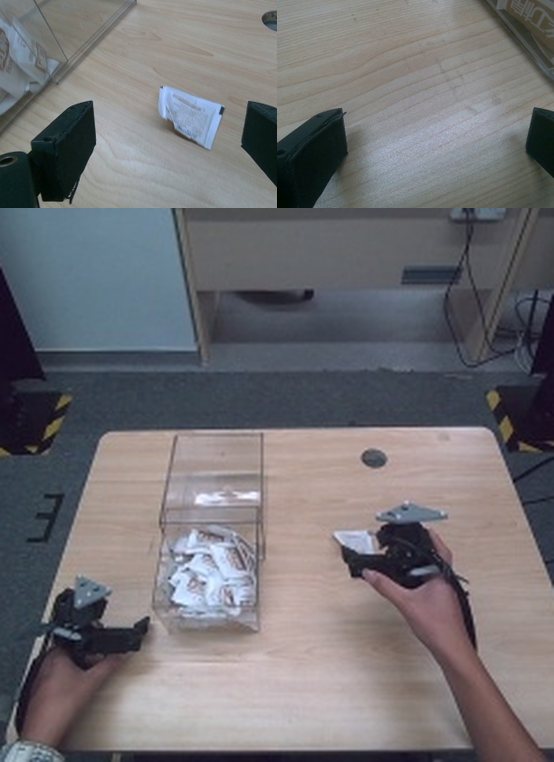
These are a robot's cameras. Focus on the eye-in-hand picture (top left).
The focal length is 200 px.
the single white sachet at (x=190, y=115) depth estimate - 19.0cm.
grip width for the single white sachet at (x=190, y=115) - 5.9cm.
